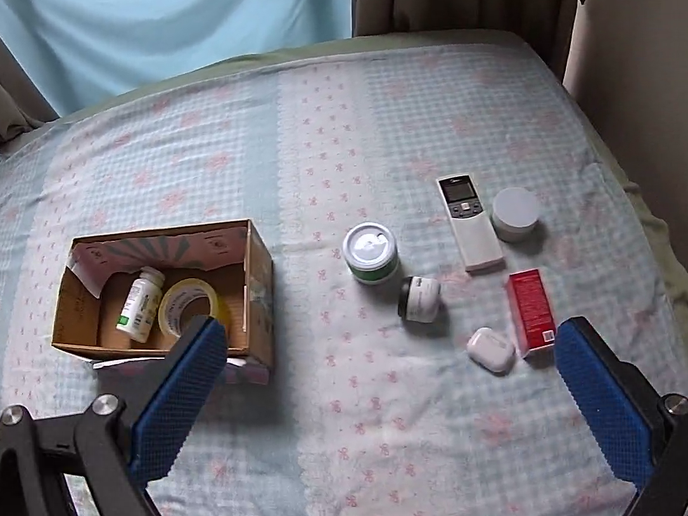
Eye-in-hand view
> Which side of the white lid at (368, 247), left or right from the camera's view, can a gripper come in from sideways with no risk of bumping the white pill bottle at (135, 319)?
right
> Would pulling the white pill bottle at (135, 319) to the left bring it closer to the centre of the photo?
no
